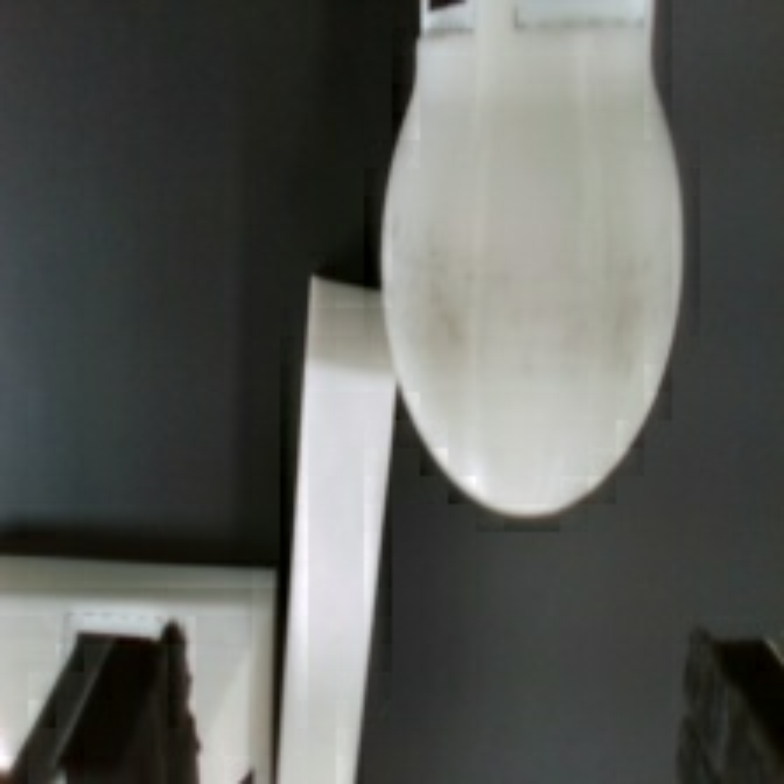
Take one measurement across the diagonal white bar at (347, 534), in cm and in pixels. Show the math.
Actual size ≈ 2.0 cm
Edges: (297, 531), (380, 537)
Size in pixels = √((380 − 297)² + (537 − 531)²) = 83 px
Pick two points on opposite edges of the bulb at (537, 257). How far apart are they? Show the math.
Actual size ≈ 5.4 cm
Edges: (383, 257), (680, 257)
Size in pixels = 680 − 383 = 297 px
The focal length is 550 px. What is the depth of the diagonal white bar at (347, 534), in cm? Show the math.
Depth = focal length × actual size ÷ size in pixels = 550 × 2.0 ÷ 83 = 13.3 cm
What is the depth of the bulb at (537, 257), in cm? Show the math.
Depth = focal length × actual size ÷ size in pixels = 550 × 5.4 ÷ 297 = 10.0 cm
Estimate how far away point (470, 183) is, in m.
0.095
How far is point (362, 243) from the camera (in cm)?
14.6
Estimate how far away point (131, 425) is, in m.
0.152
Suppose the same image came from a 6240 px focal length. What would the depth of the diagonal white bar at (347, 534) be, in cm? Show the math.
Depth = focal length × actual size ÷ size in pixels = 6240 × 2.0 ÷ 83 = 150.4 cm
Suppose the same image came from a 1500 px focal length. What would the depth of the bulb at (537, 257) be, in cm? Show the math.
Depth = focal length × actual size ÷ size in pixels = 1500 × 5.4 ÷ 297 = 27.3 cm
